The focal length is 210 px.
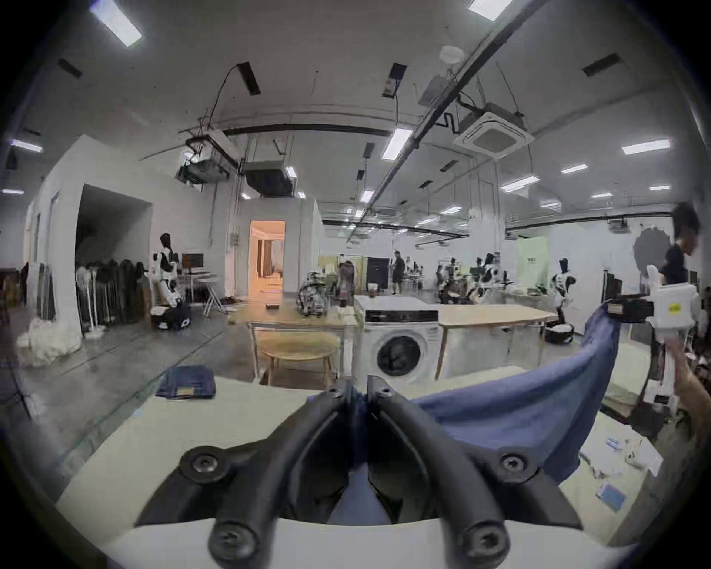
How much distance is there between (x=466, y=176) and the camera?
603.6 cm

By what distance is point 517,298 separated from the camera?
3.941 m

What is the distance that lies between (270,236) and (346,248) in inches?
113.78

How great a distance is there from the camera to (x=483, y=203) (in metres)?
5.712

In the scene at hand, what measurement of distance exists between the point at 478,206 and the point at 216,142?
724.0 cm

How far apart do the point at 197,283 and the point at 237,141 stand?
3.958 metres

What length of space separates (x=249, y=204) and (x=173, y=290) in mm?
3967

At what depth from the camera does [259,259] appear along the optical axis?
20.169ft

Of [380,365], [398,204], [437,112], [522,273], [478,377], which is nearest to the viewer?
[478,377]

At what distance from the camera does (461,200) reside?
21.612 feet

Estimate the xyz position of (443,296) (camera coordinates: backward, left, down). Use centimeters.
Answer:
(-643.5, -283.7, 37.0)

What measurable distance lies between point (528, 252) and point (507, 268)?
200.2 centimetres

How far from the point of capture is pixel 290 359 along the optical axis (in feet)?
4.799

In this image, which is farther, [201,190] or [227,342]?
[201,190]

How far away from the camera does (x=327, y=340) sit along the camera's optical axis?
6.176ft

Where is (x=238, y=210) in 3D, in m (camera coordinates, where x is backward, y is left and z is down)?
(-5.450, 3.509, -2.219)

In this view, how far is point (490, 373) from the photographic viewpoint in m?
1.008

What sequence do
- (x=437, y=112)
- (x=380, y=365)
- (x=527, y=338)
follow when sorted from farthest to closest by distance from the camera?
(x=527, y=338) → (x=437, y=112) → (x=380, y=365)

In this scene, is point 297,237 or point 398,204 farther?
point 398,204

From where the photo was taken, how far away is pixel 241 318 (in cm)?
139.8

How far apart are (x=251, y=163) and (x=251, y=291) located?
12.058 feet

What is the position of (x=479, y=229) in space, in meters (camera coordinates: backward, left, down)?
(-5.828, -3.933, -1.767)

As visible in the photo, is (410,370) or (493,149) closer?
(410,370)
